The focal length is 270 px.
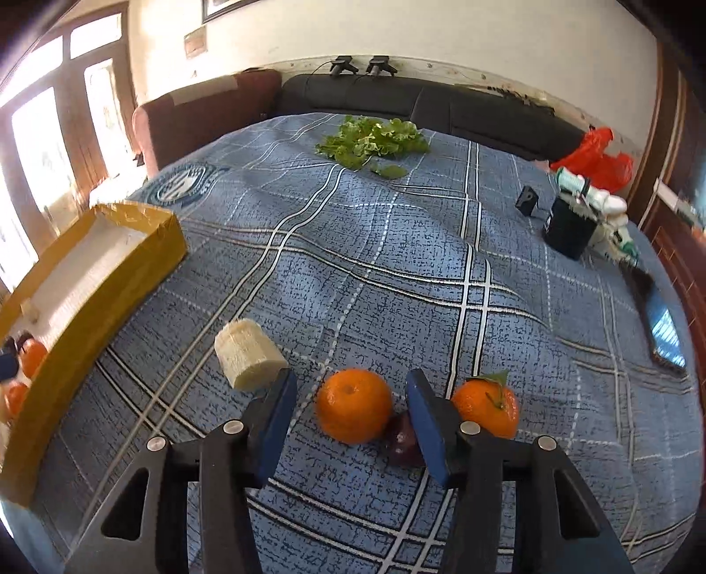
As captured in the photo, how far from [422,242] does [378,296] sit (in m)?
0.058

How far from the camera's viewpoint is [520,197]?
9.86 inches

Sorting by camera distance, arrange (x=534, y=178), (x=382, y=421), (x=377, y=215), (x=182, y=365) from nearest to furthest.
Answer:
(x=382, y=421), (x=182, y=365), (x=377, y=215), (x=534, y=178)

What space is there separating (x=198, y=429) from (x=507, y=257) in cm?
25.5

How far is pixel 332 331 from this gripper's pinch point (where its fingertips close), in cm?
3.6

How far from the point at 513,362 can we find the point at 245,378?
0.149 meters

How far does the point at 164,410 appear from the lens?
122mm

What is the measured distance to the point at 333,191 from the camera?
260 millimetres

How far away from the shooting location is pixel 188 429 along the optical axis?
0.385ft

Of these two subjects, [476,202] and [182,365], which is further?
[476,202]

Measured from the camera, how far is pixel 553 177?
0.345 metres

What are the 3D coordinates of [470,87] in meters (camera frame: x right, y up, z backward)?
(0.623, 1.115, -0.952)

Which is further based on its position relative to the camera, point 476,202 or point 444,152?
point 444,152

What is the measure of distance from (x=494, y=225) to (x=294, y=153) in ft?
0.932

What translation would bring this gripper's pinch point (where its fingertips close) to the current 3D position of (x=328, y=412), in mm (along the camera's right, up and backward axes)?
(-10, -9, 20)

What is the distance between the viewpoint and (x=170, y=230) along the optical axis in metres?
0.181

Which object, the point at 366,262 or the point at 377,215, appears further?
the point at 377,215

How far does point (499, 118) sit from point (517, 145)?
0.504ft

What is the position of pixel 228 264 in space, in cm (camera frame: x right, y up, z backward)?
(-9.5, 3.2, -19.8)

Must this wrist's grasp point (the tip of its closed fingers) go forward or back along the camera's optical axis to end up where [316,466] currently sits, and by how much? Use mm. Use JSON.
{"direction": "back", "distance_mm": 18}

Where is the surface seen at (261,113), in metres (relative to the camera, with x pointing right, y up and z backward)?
(-0.530, 1.165, -1.286)

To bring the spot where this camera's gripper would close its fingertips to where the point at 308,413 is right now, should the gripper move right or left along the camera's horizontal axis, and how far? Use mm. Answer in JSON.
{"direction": "left", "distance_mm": 22}

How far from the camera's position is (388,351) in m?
0.149

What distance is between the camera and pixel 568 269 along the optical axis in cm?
18.7

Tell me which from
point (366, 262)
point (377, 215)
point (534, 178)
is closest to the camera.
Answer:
point (366, 262)

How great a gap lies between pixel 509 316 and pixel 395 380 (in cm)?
8.2

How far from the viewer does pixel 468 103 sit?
91.5cm
